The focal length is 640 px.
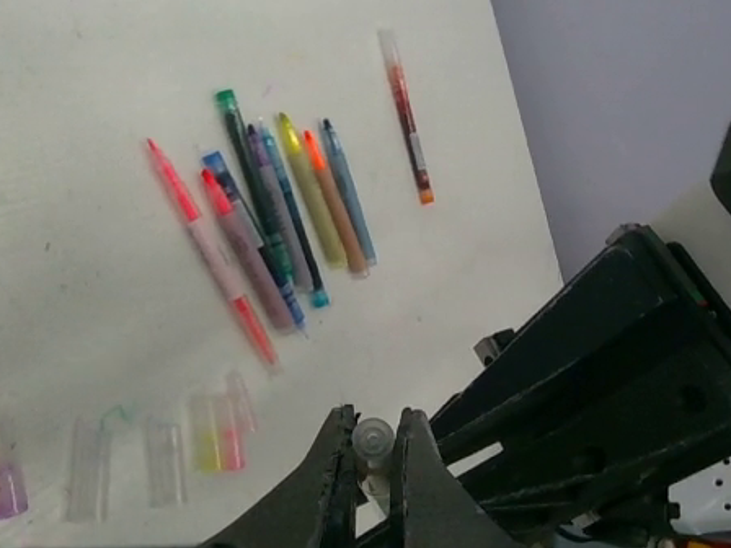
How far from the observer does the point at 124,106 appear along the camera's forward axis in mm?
328

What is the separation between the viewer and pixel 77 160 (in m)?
0.305

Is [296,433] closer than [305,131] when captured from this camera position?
Yes

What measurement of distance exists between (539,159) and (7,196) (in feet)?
1.996

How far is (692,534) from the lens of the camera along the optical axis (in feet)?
1.483

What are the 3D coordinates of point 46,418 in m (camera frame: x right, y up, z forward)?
(-0.135, -0.061, 0.277)

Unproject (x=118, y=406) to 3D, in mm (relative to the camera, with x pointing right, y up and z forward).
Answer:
(-115, -62, 303)

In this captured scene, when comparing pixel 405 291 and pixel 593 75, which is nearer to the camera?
pixel 405 291

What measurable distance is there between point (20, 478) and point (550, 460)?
213 millimetres

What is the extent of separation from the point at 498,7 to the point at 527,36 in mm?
47

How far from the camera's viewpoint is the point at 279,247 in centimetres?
38.6

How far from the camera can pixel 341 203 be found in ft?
1.421

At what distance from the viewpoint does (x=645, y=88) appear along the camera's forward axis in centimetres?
67.2

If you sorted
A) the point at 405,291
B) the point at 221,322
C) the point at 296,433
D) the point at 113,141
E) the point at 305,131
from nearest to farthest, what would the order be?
1. the point at 113,141
2. the point at 221,322
3. the point at 296,433
4. the point at 305,131
5. the point at 405,291

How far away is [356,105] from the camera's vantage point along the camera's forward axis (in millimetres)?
475

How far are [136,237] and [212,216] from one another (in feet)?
0.161

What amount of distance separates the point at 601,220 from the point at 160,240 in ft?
1.868

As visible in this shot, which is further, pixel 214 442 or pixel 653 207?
pixel 653 207

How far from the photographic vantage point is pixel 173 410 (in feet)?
1.065

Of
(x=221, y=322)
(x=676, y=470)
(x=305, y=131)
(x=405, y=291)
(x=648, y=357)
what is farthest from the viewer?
(x=405, y=291)

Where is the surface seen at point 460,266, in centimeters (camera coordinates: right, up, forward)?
(8.6, 0.6, 56.6)

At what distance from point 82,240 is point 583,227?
609mm

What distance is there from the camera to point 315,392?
15.88 inches
